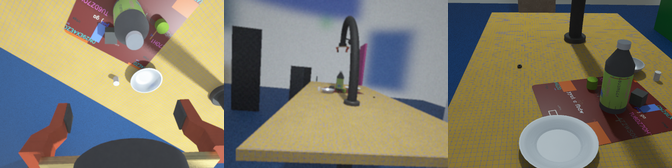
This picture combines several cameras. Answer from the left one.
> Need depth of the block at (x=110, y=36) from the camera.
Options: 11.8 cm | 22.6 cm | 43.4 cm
43.4 cm
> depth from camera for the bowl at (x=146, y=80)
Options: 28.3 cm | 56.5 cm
56.5 cm
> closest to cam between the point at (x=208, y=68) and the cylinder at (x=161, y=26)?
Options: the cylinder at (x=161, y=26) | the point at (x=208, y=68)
the cylinder at (x=161, y=26)
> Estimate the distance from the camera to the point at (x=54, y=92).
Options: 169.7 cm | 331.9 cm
169.7 cm
